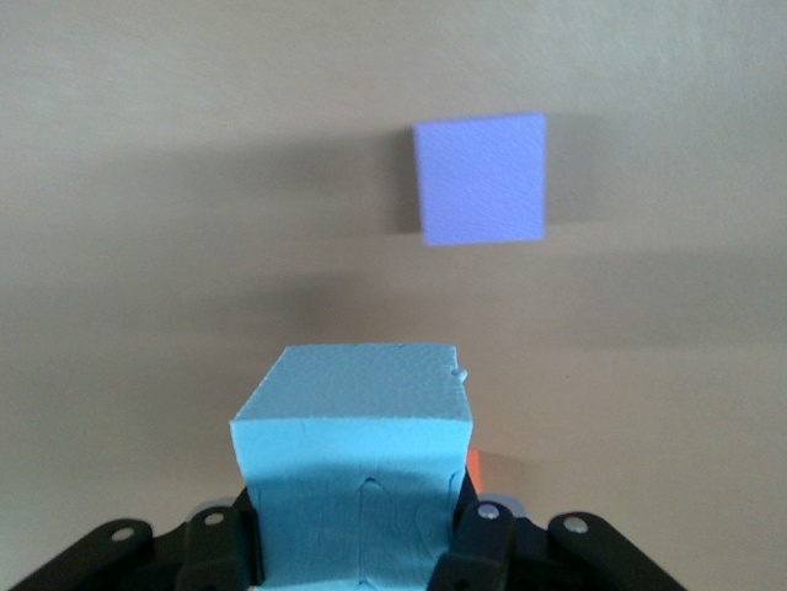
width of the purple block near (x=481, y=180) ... 58mm
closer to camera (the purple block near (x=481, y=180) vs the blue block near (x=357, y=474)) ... the blue block
